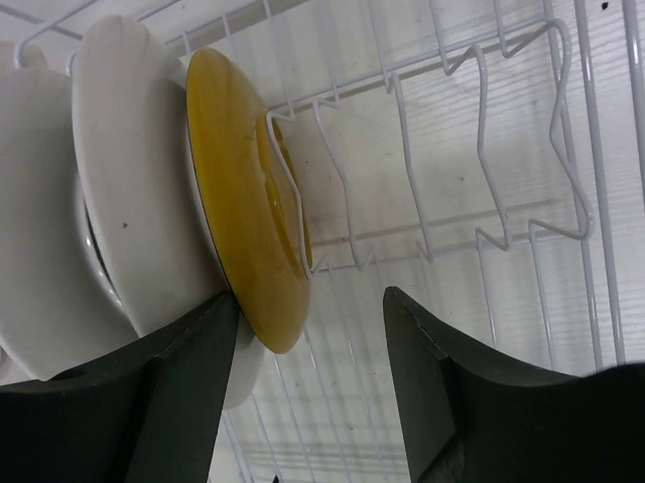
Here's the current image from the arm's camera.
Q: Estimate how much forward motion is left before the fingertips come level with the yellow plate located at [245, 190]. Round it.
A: About 2 cm, forward only.
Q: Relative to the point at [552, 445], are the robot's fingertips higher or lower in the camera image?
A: The robot's fingertips are higher in the camera image.
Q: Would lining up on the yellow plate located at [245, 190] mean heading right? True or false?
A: false
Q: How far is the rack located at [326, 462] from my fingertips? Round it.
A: Close to 25 cm.
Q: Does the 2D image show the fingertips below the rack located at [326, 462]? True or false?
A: False.
